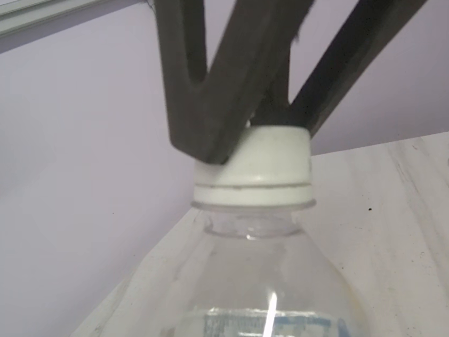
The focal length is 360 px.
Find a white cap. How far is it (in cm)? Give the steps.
Position in the image: (255, 173)
Edge pixels: (195, 170), (311, 165)
Size in pixels = sqrt((311 - 195)^2 + (170 - 165)^2) = 116 px
Real size: about 2.6 cm
Depth = focal length * real size / size in pixels = 360 * 2.6 / 116 = 8.1 cm
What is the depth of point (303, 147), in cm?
8.4
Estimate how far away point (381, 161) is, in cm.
52.1
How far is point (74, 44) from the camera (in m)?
0.584
